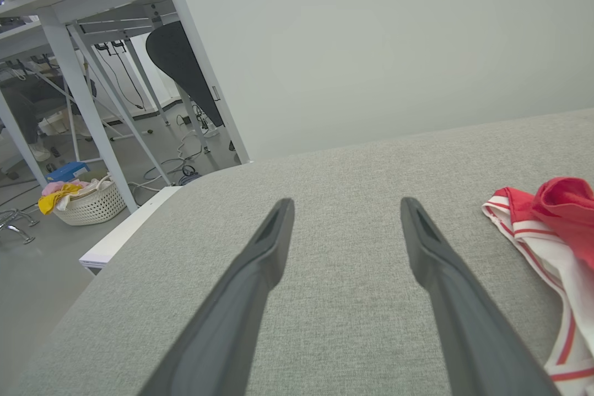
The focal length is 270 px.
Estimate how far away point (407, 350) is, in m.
0.179
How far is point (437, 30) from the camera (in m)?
0.563
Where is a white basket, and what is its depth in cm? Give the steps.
Pixel: (90, 210)
Edge pixels: (84, 196), (95, 223)
Span in pixels = sqrt((95 - 84)**2 + (223 - 196)**2) = 29 px
Actual span ~ 12.7 cm
Distance from the camera = focal length * actual span / span in pixels = 270 * 12.7 / 29 = 118.2 cm
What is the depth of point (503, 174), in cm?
30.0
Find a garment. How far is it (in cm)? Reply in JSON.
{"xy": [48, 201], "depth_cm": 105.9}
